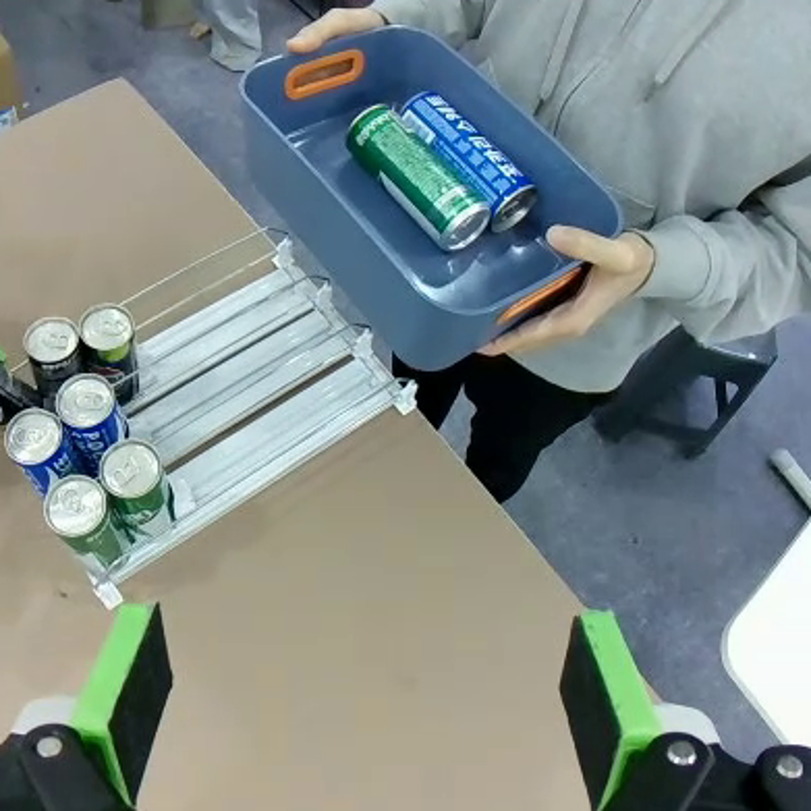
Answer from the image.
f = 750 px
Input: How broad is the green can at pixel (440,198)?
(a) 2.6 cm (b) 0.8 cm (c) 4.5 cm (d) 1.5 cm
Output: c
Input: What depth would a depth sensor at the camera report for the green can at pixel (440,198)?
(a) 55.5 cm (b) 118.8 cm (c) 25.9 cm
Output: a
